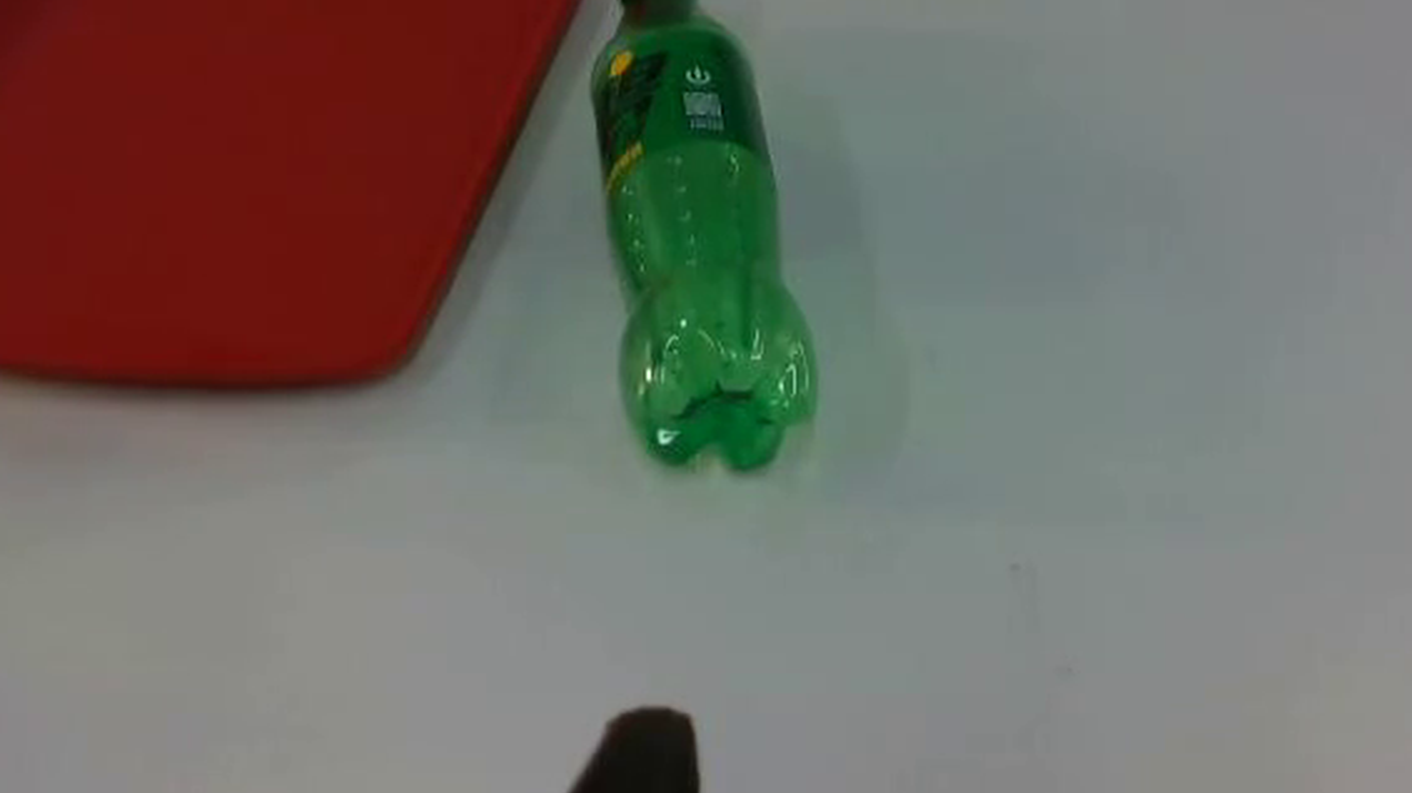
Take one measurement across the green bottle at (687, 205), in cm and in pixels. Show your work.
Physical size ≈ 5.5 cm
Edge pixels: (609, 213), (773, 197)
Size in pixels = √((773 − 609)² + (213 − 197)²) = 165 px
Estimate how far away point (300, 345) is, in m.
0.52
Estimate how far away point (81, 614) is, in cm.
45.6
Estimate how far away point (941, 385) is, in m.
0.51
